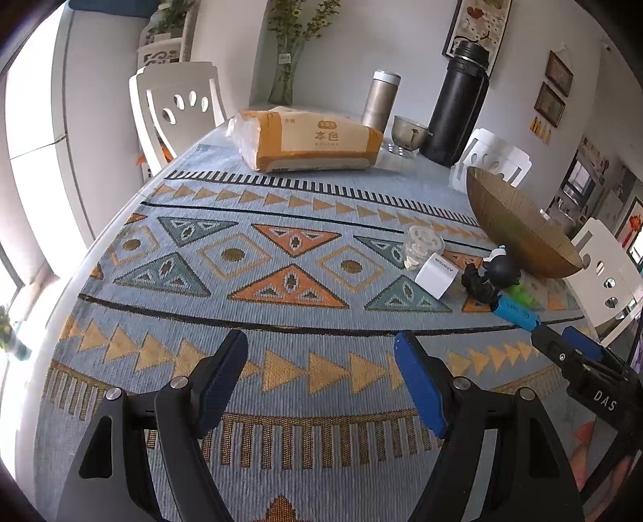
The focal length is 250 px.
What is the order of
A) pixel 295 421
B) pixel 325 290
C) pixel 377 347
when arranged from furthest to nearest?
pixel 325 290, pixel 377 347, pixel 295 421

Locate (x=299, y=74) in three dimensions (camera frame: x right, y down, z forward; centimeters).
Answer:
(-7.0, -72.4, 71.3)

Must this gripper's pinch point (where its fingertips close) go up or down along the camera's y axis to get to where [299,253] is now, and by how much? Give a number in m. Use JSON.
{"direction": "up", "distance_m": 0.047}

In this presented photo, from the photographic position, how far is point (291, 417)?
11.4cm

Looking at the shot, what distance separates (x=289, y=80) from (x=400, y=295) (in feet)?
2.920

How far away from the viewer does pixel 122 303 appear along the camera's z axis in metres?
0.132

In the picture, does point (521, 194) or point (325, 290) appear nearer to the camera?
point (325, 290)

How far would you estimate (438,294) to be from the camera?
19.5 centimetres

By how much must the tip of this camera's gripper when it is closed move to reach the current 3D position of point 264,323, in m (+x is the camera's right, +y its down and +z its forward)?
(-0.034, 0.000, 0.022)

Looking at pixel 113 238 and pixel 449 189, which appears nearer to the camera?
pixel 113 238

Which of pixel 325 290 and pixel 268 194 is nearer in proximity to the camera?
pixel 325 290

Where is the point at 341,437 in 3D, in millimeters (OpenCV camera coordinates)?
(12, 91, 110)

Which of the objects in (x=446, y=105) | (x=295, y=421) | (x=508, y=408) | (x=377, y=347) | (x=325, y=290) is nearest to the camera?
(x=508, y=408)

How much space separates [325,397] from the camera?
126mm

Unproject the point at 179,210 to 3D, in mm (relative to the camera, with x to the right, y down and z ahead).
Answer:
(-139, -58, 214)

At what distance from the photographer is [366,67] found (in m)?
0.701

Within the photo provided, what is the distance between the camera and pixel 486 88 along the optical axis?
0.383 metres

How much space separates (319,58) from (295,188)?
0.786m

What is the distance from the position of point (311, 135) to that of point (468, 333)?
284 millimetres

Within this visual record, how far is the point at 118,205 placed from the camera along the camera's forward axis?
746 mm

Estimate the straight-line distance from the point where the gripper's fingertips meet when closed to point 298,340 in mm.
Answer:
25

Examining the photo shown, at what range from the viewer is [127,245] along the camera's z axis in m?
0.168

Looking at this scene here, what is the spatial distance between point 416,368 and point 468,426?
0.036 meters

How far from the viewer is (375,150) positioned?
1.116 ft

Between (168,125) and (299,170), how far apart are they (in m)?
0.401

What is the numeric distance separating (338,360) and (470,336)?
12.2 cm

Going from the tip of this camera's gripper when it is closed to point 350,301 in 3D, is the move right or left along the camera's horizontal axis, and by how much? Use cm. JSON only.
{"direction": "right", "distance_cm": 2.4}
